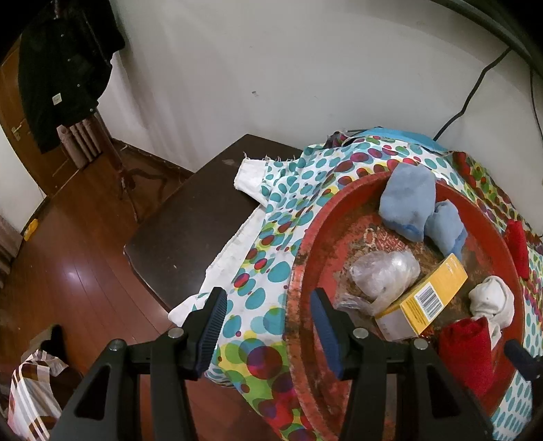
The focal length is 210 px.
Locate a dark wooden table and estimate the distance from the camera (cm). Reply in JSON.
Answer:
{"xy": [189, 221], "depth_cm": 42.4}

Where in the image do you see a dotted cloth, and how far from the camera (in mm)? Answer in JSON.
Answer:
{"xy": [278, 218], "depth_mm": 321}

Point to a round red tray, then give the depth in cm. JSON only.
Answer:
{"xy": [299, 283], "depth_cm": 14.8}

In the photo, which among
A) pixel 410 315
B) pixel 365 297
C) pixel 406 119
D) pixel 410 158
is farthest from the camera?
pixel 406 119

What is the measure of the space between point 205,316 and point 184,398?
1.72 inches

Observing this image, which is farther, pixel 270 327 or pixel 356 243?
pixel 356 243

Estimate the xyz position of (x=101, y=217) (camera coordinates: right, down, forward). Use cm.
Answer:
(-116.6, -4.2, 111.2)

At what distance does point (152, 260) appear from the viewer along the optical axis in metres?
0.372

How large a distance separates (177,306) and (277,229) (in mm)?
212

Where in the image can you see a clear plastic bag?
(385, 273)

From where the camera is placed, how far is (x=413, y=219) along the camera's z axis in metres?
0.180

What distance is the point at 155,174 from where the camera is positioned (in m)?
1.211

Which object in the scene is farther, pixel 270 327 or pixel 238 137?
pixel 238 137

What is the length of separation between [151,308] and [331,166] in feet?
3.010

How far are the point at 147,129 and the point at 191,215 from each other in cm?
99.9

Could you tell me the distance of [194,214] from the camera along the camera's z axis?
0.434 meters

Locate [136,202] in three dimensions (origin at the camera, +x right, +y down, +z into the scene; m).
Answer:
(-0.814, -0.120, 1.099)

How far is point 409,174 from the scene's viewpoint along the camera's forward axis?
185 mm

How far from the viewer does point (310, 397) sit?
0.325 ft

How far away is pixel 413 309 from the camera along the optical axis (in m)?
0.118

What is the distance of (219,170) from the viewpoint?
0.515 m
